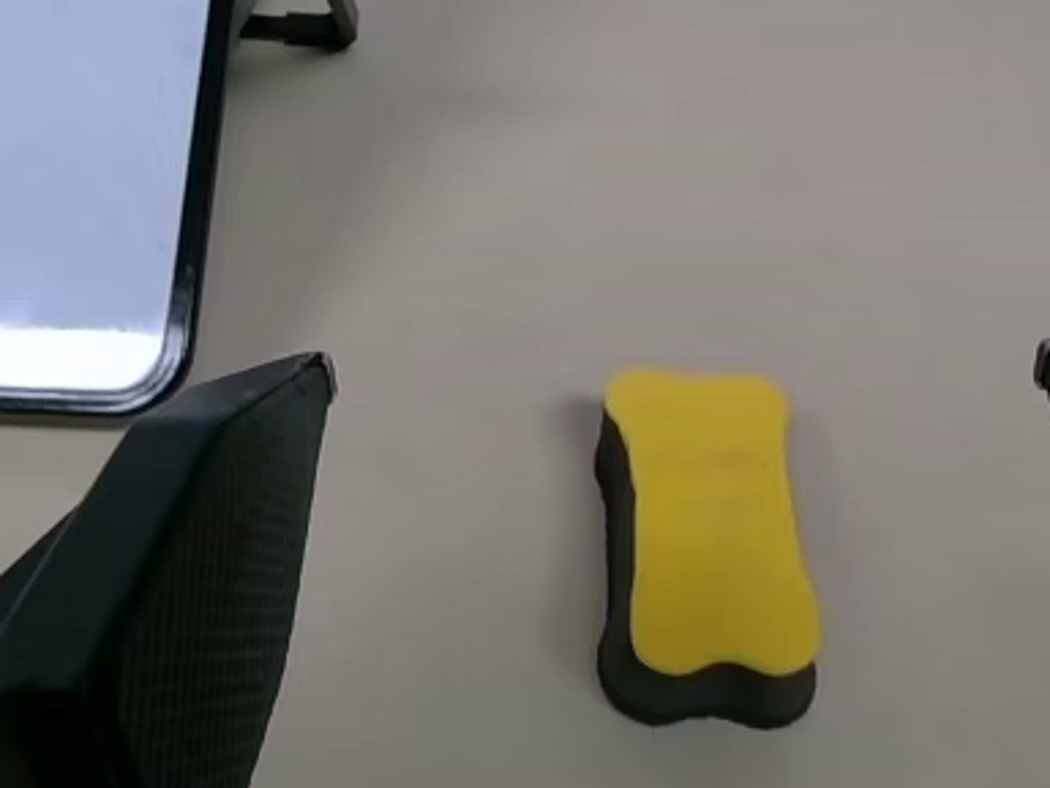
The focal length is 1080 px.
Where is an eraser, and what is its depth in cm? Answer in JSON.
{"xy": [707, 543], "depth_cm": 19.0}
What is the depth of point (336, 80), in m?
0.326
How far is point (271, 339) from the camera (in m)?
0.243
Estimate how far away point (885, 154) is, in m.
0.333
